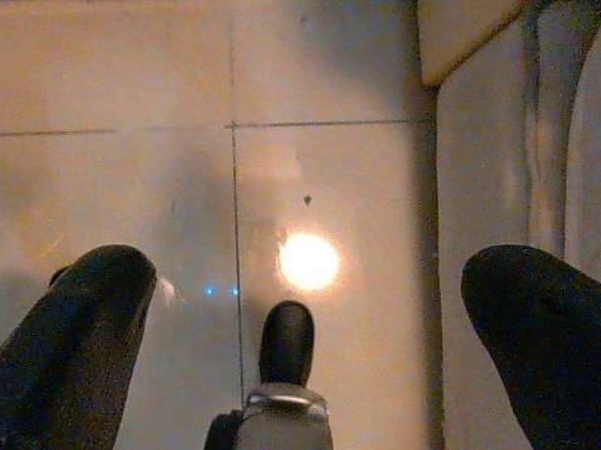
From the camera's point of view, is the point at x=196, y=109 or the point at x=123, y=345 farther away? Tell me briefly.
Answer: The point at x=196, y=109 is the farther one.
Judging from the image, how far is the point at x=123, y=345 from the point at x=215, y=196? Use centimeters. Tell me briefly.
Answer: Around 56.1 cm, point to point.
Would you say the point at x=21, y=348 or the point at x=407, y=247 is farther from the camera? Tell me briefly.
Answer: The point at x=407, y=247 is further away.
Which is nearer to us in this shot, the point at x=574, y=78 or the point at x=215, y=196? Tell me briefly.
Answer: The point at x=574, y=78, I think.
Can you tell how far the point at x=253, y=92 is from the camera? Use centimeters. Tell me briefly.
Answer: I'd say 62.9 cm.
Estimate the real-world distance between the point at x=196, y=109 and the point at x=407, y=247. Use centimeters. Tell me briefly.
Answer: Close to 31.6 cm.
